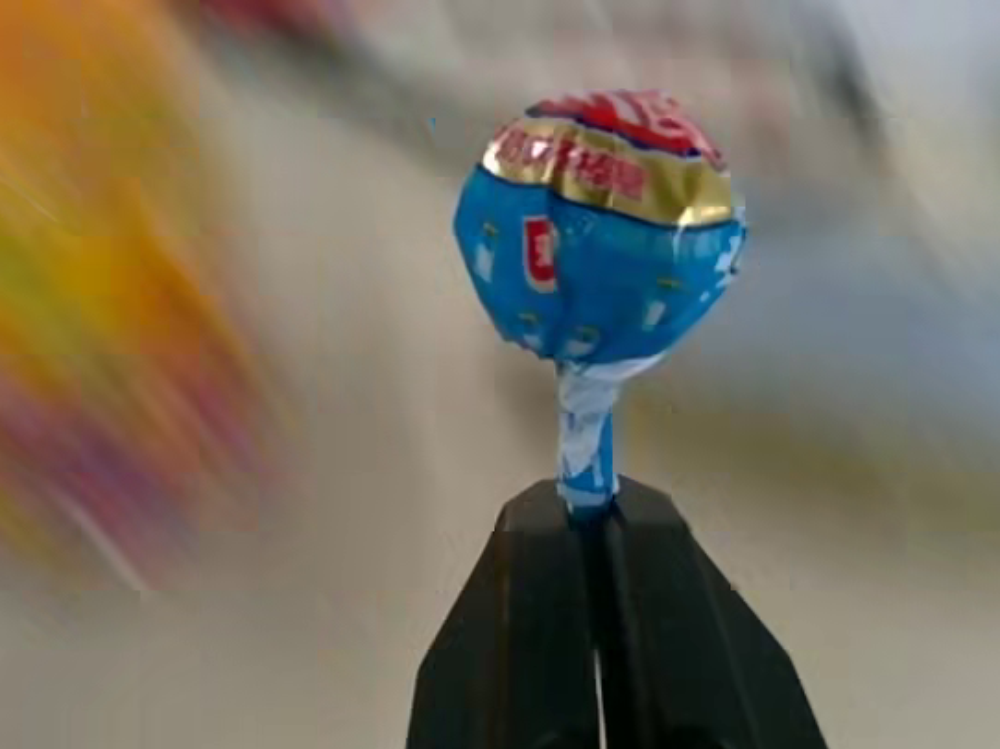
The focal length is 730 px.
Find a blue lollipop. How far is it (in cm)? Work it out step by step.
Pixel: (602, 231)
Edge pixels: (500, 333), (744, 225)
Apparent span = sqrt((744 - 500)^2 + (333 - 225)^2) = 267 px
Physical span ≈ 3.1 cm
Depth = focal length * physical span / apparent span = 730 * 3.1 / 267 = 8.5 cm
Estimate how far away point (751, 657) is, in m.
0.066
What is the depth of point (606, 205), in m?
0.078
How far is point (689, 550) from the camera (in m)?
0.076
